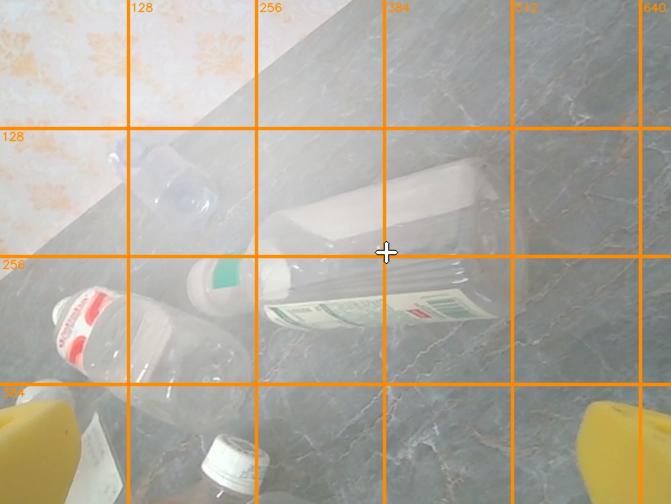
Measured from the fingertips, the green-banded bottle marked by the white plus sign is 12.3cm away.
